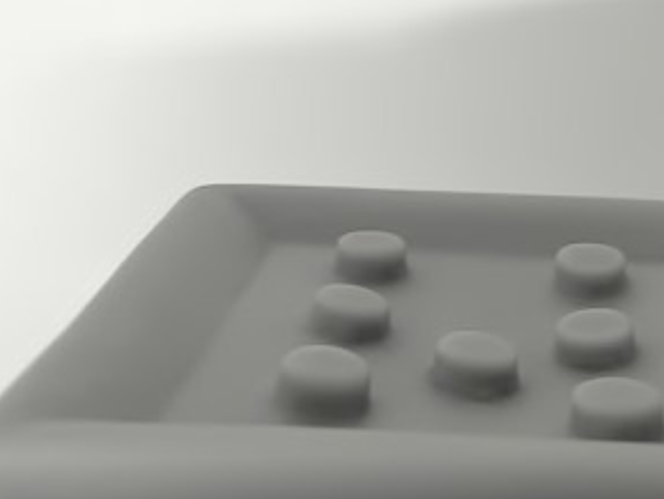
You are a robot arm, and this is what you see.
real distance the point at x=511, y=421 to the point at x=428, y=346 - 1.1 cm
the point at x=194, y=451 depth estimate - 7.0 cm
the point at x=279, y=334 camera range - 8.6 cm
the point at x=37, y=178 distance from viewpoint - 21.5 cm
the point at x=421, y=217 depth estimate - 10.2 cm
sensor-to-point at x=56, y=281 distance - 22.0 cm
